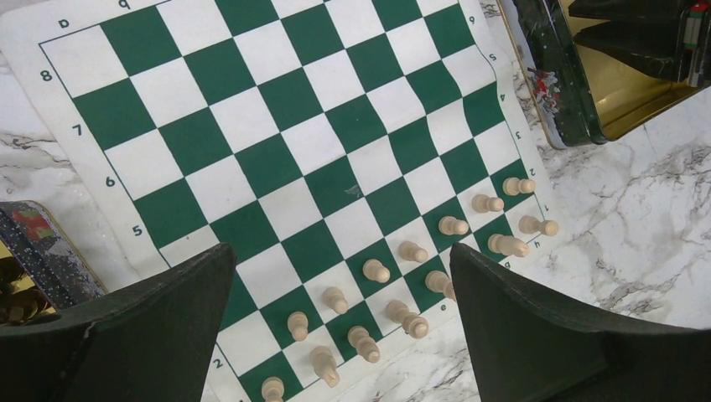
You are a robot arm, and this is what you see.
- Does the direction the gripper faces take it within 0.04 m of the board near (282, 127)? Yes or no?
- no
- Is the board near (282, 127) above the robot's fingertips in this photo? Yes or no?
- yes
